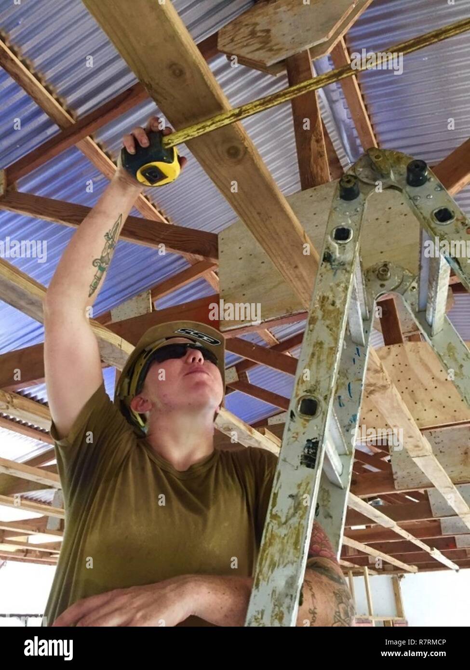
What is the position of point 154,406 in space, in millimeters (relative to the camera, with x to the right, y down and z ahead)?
(-250, 221, 1625)

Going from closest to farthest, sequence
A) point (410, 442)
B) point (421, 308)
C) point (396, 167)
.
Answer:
point (396, 167), point (421, 308), point (410, 442)

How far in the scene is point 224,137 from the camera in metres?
1.20

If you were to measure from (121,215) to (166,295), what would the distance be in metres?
3.70

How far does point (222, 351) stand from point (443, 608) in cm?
1401

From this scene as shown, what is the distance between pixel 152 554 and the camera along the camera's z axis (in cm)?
125

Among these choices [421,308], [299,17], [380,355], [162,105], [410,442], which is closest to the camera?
[162,105]

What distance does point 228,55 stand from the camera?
319 centimetres

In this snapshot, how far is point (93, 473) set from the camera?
4.67 feet

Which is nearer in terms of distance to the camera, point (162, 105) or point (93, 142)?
point (162, 105)

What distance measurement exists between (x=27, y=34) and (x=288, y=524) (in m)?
3.20

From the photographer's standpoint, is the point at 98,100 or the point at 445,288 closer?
the point at 445,288

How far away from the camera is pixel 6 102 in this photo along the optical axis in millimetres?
3287

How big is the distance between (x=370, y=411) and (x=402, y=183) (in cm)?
250

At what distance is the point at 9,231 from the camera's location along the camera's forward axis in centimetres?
404

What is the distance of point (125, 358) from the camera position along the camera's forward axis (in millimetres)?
2340

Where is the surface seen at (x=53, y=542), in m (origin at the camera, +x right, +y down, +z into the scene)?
(-3.16, 3.61, 9.16)

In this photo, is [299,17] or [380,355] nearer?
[299,17]

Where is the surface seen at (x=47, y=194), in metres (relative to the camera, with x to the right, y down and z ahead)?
(-1.43, -1.07, 4.02)

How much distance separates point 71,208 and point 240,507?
2.47 meters

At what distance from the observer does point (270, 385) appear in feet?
24.7

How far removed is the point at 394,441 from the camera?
3.48 metres

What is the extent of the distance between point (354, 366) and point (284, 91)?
855 mm
